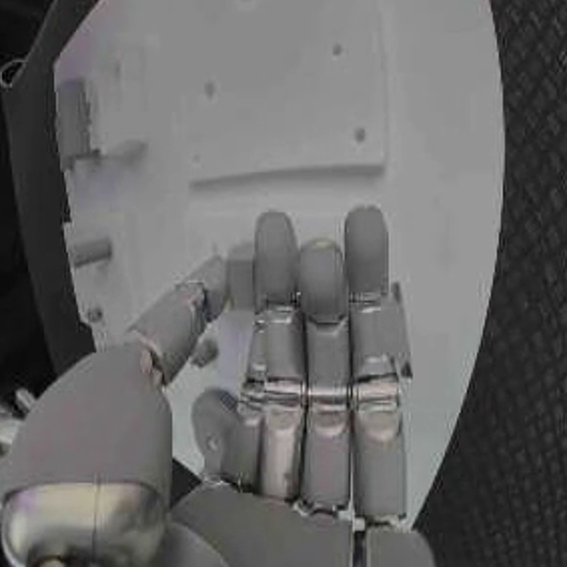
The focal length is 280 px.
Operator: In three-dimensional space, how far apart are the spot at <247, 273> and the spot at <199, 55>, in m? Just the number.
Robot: 0.106
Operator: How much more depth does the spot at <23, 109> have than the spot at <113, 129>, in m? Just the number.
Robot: 0.128
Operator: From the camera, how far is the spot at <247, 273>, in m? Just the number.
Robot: 0.118
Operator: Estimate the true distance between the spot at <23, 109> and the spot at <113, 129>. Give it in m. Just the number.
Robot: 0.368
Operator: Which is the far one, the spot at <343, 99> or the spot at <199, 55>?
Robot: spot at <199, 55>
